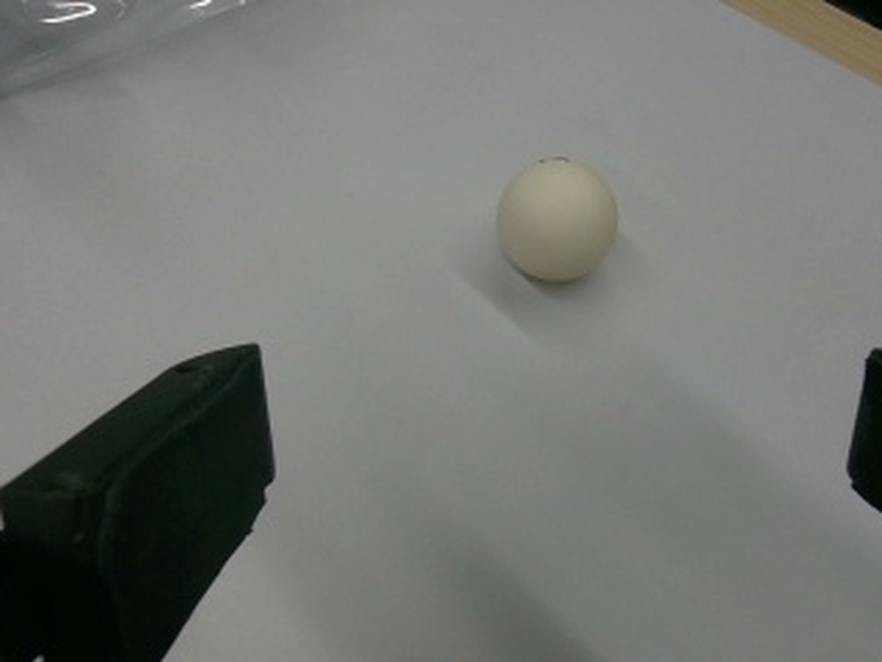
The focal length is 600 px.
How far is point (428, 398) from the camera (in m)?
0.184
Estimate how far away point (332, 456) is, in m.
0.172
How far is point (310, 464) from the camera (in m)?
0.170
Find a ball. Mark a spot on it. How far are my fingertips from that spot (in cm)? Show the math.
Where the fingertips would meet: at (556, 365), depth: about 11.2 cm
Ball: at (555, 219), depth: about 18.6 cm
Forward = object depth - fingertip depth = 18.6 - 11.2 = 7.4 cm
Right of the fingertips: about 0.6 cm
Down from the fingertips: about -4.1 cm
Total distance = sqrt(forward^2 + right^2 + down^2) = sqrt(7.4^2 + 0.6^2 + (-4.1)^2) = 8.5 cm
